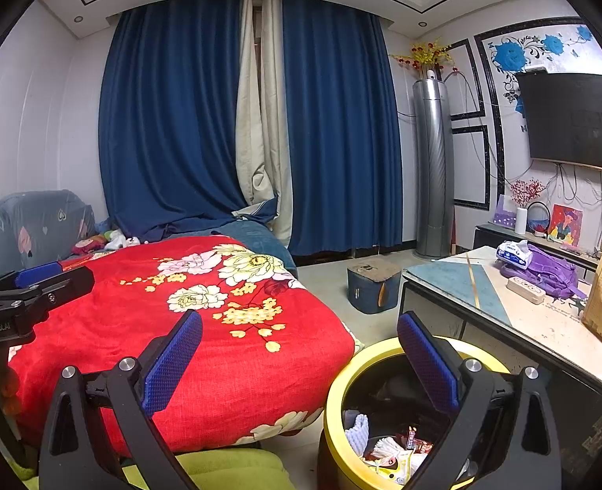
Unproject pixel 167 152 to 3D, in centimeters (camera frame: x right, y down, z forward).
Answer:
(-100.6, -69.6, 153.2)

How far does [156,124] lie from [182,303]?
68.08 inches

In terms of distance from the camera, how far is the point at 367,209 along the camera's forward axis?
2143 mm

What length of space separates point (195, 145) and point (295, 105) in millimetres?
862

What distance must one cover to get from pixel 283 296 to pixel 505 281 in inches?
32.04

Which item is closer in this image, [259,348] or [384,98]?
[259,348]

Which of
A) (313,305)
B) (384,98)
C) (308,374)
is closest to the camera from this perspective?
(308,374)

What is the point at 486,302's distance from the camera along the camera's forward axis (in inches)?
21.54

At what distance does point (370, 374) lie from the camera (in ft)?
1.02

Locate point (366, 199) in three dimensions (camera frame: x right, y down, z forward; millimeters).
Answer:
(594, -413, 2113)

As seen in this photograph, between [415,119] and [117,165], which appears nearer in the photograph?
[117,165]

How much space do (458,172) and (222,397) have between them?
8.407 feet

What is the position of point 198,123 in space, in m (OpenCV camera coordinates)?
(-0.790, -0.942, 1.582)

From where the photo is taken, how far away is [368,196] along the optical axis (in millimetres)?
2112

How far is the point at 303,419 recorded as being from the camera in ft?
0.75

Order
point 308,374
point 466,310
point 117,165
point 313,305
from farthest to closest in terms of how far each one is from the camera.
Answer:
point 117,165 > point 466,310 > point 313,305 > point 308,374

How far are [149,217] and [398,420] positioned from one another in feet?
5.82

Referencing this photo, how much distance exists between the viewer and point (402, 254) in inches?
89.88

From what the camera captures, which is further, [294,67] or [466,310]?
[294,67]

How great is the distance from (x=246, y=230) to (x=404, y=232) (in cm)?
169.4

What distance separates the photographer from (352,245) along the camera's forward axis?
2.20m

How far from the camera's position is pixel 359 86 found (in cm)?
182.4

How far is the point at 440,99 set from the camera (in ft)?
5.58
